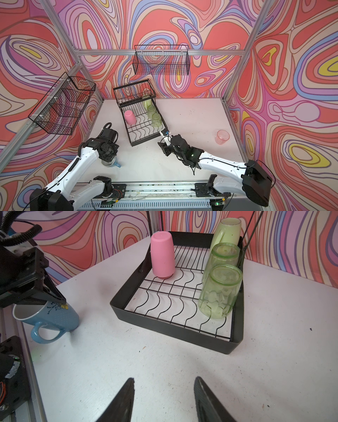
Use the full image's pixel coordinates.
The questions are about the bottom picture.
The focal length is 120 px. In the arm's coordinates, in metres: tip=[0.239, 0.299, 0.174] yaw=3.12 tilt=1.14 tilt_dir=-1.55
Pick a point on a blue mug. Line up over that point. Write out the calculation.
Blue mug: at (54, 318)
Where the gripper would land: (169, 402)
Offset right in the picture ≈ -0.248 m
Offset up in the picture ≈ 0.147 m
Picture right, in the arm's axes = (cos(yaw), sin(yaw)) = (cos(3.12), sin(3.12)) = (-1.000, 0.022)
Picture up, in the arm's axes = (-sin(yaw), cos(yaw)) = (-0.022, -1.000)
Move = offset right × picture right + offset up × picture up = -0.248 × (-1.000, 0.022) + 0.147 × (-0.022, -1.000) = (0.245, -0.152) m
New position = tip + move = (0.239, 0.299) + (0.245, -0.152) = (0.484, 0.147) m
Distance to move = √(0.245² + (-0.152)²) = 0.288 m
Lined up already (within 0.02 m)? 0.288 ≥ 0.02, so no
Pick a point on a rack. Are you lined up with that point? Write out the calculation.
Rack: at (164, 327)
Where the gripper would land: (169, 402)
Offset right in the picture ≈ -0.002 m
Offset up in the picture ≈ 0.118 m
Picture right, in the arm's axes = (cos(yaw), sin(yaw)) = (cos(3.12), sin(3.12)) = (-1.000, 0.022)
Picture up, in the arm's axes = (-sin(yaw), cos(yaw)) = (-0.022, -1.000)
Move = offset right × picture right + offset up × picture up = -0.002 × (-1.000, 0.022) + 0.118 × (-0.022, -1.000) = (-0.001, -0.118) m
New position = tip + move = (0.239, 0.299) + (-0.001, -0.118) = (0.238, 0.181) m
Distance to move = √((-0.001)² + (-0.118)²) = 0.118 m
Lined up (within 0.02 m)? 0.118 ≥ 0.02, so no
